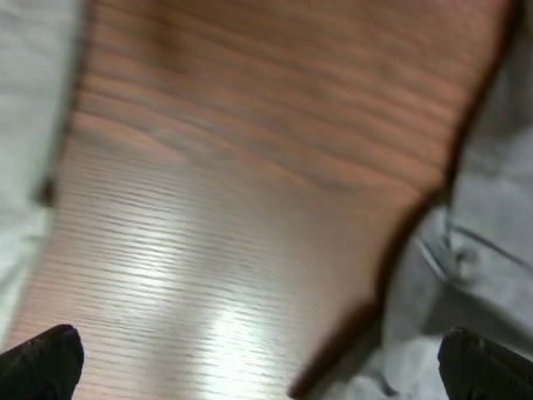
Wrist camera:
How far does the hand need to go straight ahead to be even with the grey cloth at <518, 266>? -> 0.125 m along the approach axis.
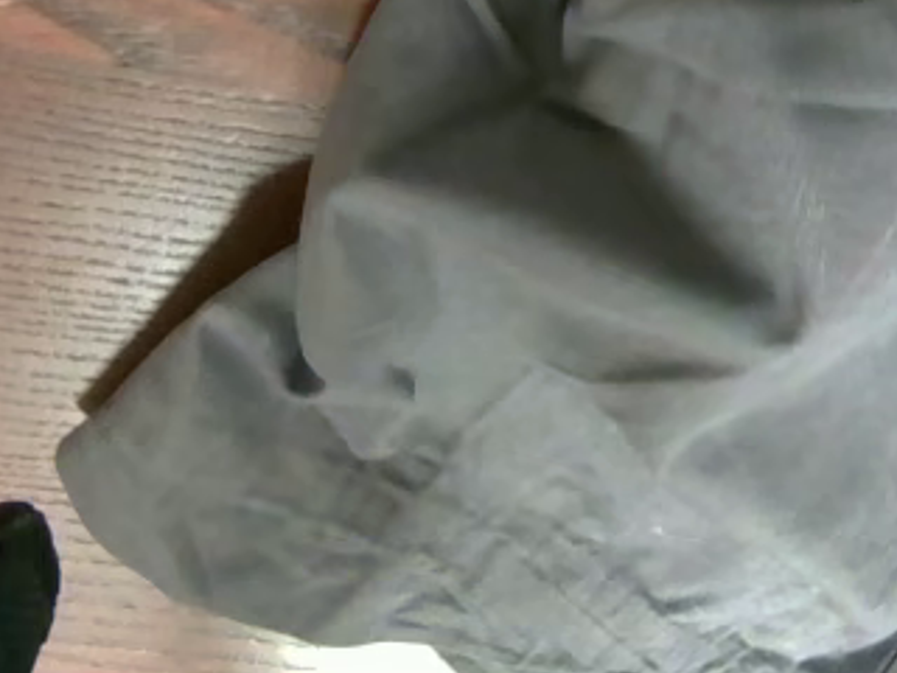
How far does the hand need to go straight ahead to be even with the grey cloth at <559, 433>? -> 0.111 m along the approach axis.
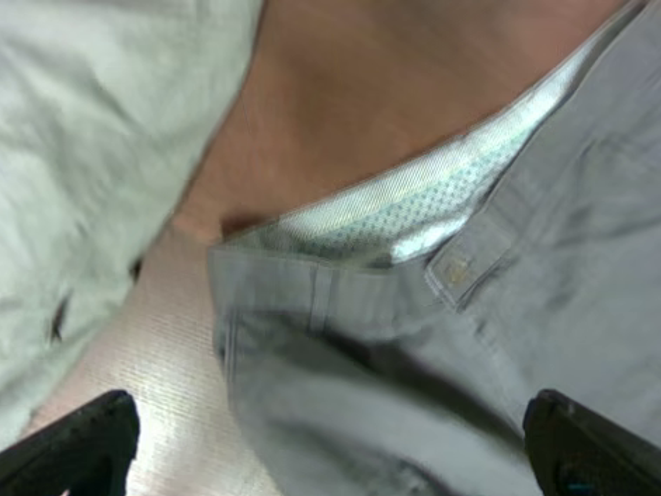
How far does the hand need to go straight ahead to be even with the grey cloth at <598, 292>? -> 0.251 m along the approach axis.
